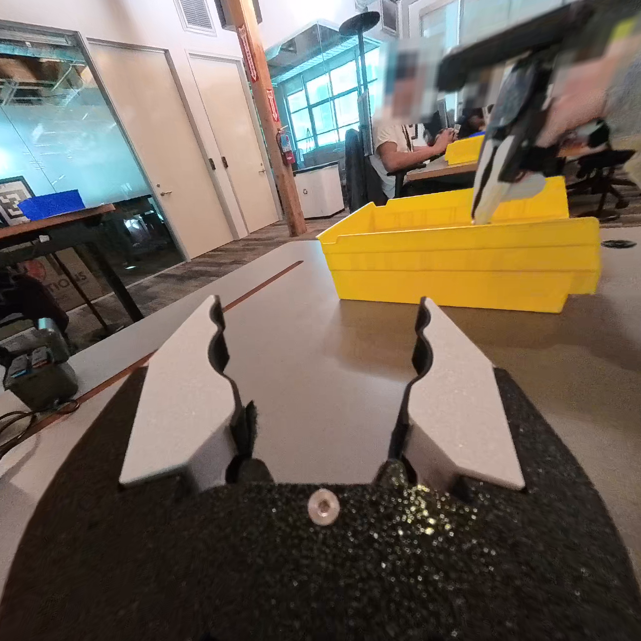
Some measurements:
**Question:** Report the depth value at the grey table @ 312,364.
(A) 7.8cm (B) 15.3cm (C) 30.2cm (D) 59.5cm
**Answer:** C

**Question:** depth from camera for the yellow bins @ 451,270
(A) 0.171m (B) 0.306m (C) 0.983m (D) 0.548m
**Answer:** B

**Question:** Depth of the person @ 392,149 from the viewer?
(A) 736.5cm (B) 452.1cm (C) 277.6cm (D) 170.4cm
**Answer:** D

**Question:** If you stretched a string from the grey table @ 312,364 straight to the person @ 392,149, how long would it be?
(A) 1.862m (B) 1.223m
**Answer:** A

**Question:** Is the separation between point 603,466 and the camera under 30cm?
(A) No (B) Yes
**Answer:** B

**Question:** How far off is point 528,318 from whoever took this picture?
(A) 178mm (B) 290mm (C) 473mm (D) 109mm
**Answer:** B

